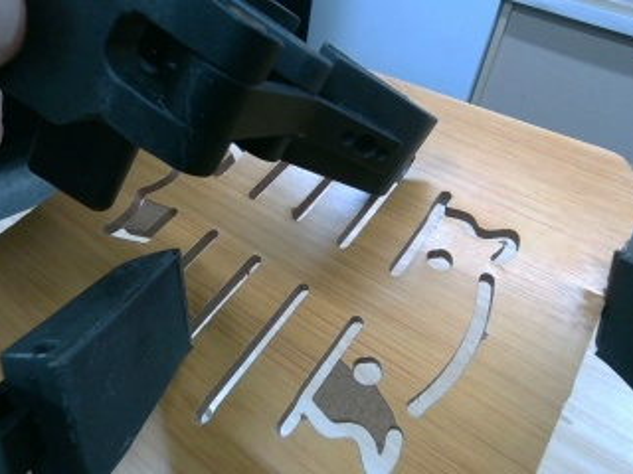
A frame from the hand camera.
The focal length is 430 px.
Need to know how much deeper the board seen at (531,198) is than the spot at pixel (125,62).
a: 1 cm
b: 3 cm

b

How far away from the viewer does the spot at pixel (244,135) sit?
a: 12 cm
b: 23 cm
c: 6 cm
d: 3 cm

c

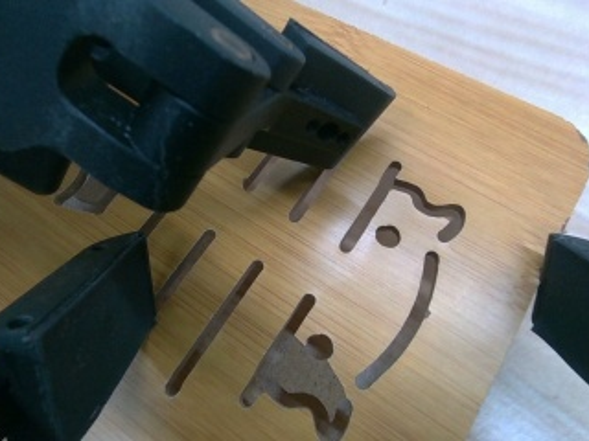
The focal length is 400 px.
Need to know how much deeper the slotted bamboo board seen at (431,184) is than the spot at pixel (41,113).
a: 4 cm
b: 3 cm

a

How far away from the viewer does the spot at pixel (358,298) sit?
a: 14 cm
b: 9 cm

b

